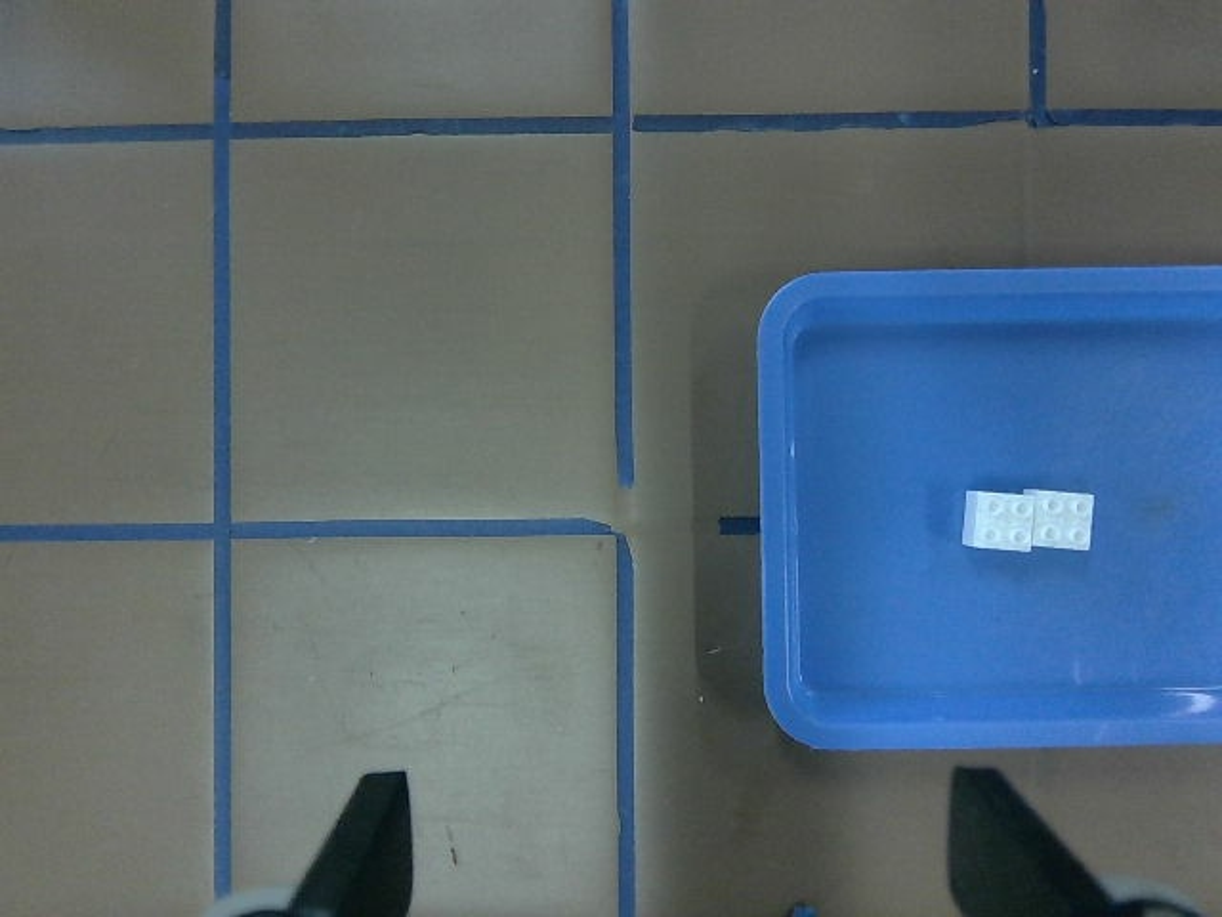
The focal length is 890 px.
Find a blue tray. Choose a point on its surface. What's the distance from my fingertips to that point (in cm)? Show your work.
Where the fingertips would meet: at (684, 779), depth ~ 16.0 cm
Blue tray: at (923, 386), depth ~ 52.3 cm
Ahead = object depth - fingertip depth = 52.3 - 16.0 = 36.3 cm
Right of the fingertips ~ 16.9 cm
Down from the fingertips ~ -10.2 cm
Distance = sqrt(ahead**2 + right**2 + down**2) = sqrt(36.3**2 + 16.9**2 + (-10.2)**2) = 41.3 cm
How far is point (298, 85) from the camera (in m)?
0.534
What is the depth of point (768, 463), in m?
0.494
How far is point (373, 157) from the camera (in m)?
0.533
